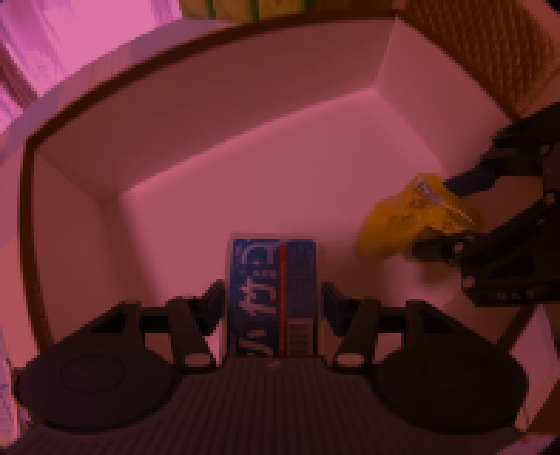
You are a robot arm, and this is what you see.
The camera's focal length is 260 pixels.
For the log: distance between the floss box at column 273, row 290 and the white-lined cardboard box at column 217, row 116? 15 centimetres
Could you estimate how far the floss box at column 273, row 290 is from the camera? 14 centimetres
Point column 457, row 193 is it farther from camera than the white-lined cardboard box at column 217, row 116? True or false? false
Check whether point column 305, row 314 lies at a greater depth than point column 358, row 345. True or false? true
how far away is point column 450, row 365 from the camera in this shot 5 centimetres
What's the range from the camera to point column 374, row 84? 27 centimetres
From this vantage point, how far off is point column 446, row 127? 21 centimetres
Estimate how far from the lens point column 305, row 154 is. 24 centimetres
